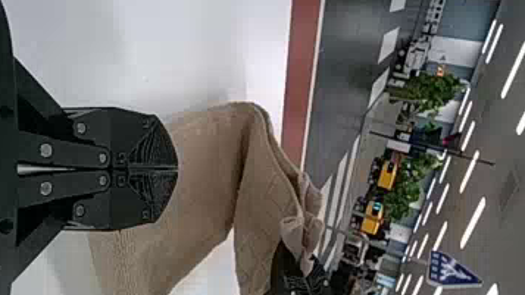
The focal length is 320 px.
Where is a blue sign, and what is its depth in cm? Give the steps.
Position in the image: (449, 276)
Edge pixels: (429, 267), (477, 278)
Size in the image = √((477 − 429)² + (278 − 267)²) = 49 px
True size ≈ 45.5 cm
Depth = focal length × true size ÷ size in the image = 320 × 45.5 ÷ 49 = 297.1 cm
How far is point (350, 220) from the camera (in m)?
8.66
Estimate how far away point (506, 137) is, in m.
6.25
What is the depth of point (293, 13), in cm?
240.7
